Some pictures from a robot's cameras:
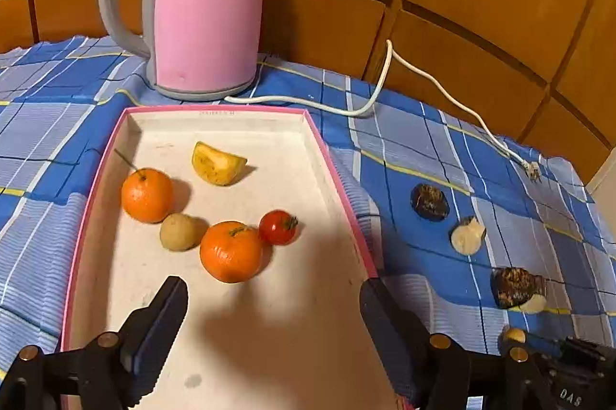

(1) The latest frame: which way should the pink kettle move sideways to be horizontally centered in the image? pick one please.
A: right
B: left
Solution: A
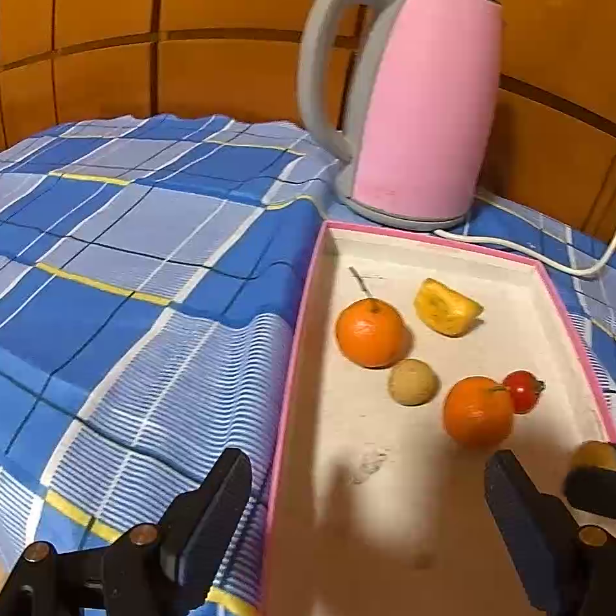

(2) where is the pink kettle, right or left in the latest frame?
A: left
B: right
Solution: B
